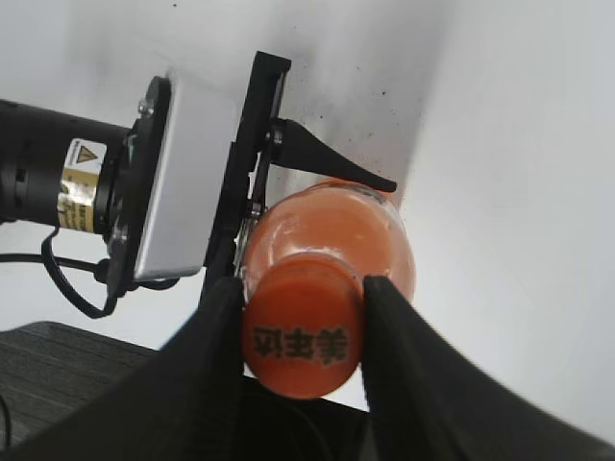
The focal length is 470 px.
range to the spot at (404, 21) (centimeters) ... 35.2
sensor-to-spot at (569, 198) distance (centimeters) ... 35.0
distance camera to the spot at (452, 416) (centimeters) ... 6.4
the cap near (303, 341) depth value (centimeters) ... 12.0
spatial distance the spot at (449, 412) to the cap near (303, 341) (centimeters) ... 5.9
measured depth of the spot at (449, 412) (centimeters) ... 6.5
